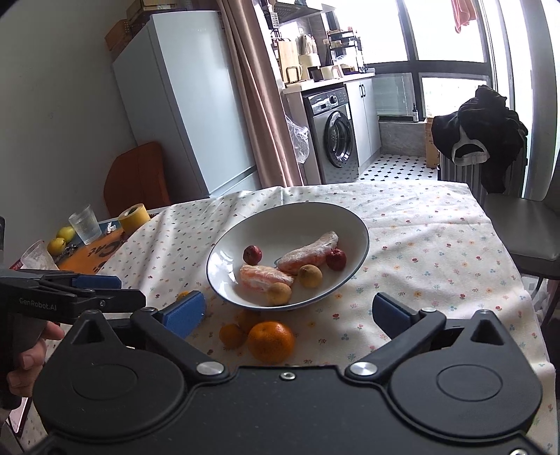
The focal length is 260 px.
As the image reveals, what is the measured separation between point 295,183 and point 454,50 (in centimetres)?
213.4

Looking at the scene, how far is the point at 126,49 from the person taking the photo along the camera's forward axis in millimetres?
859

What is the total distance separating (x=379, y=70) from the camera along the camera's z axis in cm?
225.7

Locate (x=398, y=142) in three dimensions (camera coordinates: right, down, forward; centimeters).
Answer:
(118.8, -93.9, 250.8)

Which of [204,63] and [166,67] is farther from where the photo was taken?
[204,63]

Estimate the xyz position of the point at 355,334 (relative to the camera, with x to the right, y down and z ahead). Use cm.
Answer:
(6.6, 10.1, 23.3)

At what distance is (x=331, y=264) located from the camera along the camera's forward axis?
30.7 cm

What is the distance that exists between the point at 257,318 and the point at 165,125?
1.06 m

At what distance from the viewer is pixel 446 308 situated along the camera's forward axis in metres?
0.23

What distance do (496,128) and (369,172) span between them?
164.0 cm

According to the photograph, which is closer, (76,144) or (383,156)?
(76,144)

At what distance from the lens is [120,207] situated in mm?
1161

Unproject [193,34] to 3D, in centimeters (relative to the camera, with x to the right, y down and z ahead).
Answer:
(-41.5, -86.9, 85.4)

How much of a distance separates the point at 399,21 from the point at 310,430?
116.92 inches

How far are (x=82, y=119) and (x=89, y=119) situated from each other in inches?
1.73

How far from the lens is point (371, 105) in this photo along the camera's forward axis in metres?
2.35

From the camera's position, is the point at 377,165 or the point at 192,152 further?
the point at 377,165

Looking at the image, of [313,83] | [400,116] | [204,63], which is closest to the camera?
[204,63]

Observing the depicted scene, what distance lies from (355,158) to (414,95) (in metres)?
1.08

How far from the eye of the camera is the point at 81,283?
0.21 m

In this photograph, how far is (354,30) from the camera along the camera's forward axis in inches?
81.00

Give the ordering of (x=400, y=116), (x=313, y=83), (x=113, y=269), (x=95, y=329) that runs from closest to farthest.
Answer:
(x=95, y=329), (x=113, y=269), (x=313, y=83), (x=400, y=116)

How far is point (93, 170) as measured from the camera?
110.6cm
